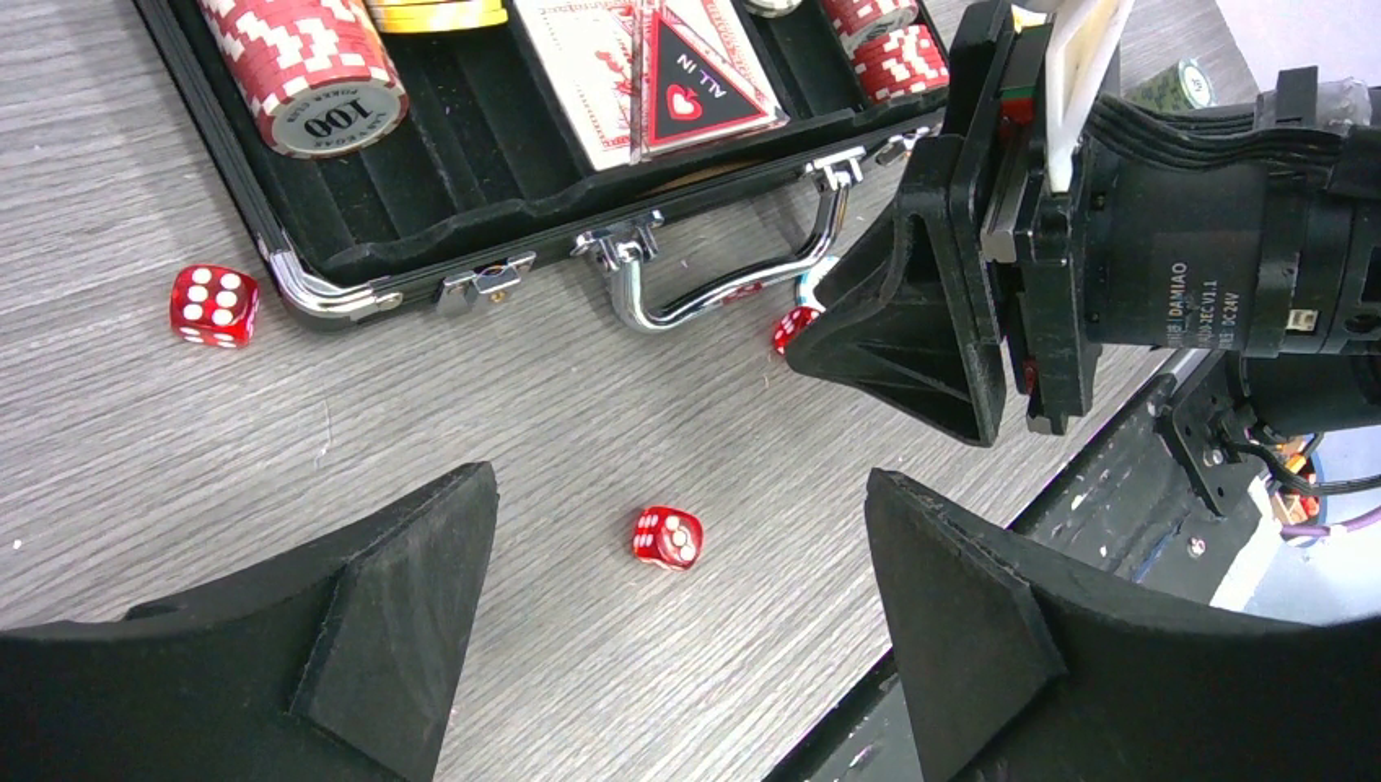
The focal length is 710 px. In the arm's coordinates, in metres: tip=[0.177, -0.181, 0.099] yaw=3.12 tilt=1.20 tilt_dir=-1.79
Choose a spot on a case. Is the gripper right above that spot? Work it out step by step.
Case: at (414, 248)
Going straight down, the gripper lands at: (550, 518)
Offset right in the image ≈ -0.053 m
Offset up in the image ≈ 0.066 m
Image right, in the arm's axes = (cos(yaw), sin(yaw)) = (cos(3.12), sin(3.12)) = (-1.000, 0.022)
Image up, in the arm's axes = (-sin(yaw), cos(yaw)) = (-0.022, -1.000)
Move = offset right × image right + offset up × image up = -0.053 × (-1.000, 0.022) + 0.066 × (-0.022, -1.000) = (0.052, -0.067) m
Target = tip + move = (0.177, -0.181) + (0.052, -0.067) = (0.229, -0.248) m
Distance to move = √(0.052² + (-0.067)²) = 0.085 m
Lined up (within 0.02 m)? 0.085 ≥ 0.02, so no
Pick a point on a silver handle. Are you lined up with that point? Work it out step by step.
Silver handle: at (621, 245)
Going straight down, the gripper lands at: (550, 518)
Offset right in the image ≈ 0.008 m
Offset up in the image ≈ 0.084 m
Image right, in the arm's axes = (cos(yaw), sin(yaw)) = (cos(3.12), sin(3.12)) = (-1.000, 0.022)
Image up, in the arm's axes = (-sin(yaw), cos(yaw)) = (-0.022, -1.000)
Move = offset right × image right + offset up × image up = 0.008 × (-1.000, 0.022) + 0.084 × (-0.022, -1.000) = (-0.010, -0.084) m
Target = tip + move = (0.177, -0.181) + (-0.010, -0.084) = (0.167, -0.265) m
Distance to move = √((-0.010)² + (-0.084)²) = 0.085 m
Lined up (within 0.02 m)? 0.085 ≥ 0.02, so no
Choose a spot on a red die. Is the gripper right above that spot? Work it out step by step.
Red die: at (214, 308)
Going straight down, the gripper lands at: (550, 518)
Offset right in the image ≈ -0.099 m
Offset up in the image ≈ 0.047 m
Image right, in the arm's axes = (cos(yaw), sin(yaw)) = (cos(3.12), sin(3.12)) = (-1.000, 0.022)
Image up, in the arm's axes = (-sin(yaw), cos(yaw)) = (-0.022, -1.000)
Move = offset right × image right + offset up × image up = -0.099 × (-1.000, 0.022) + 0.047 × (-0.022, -1.000) = (0.098, -0.049) m
Target = tip + move = (0.177, -0.181) + (0.098, -0.049) = (0.275, -0.230) m
Distance to move = √(0.098² + (-0.049)²) = 0.110 m
Lined up (within 0.02 m)? 0.110 ≥ 0.02, so no
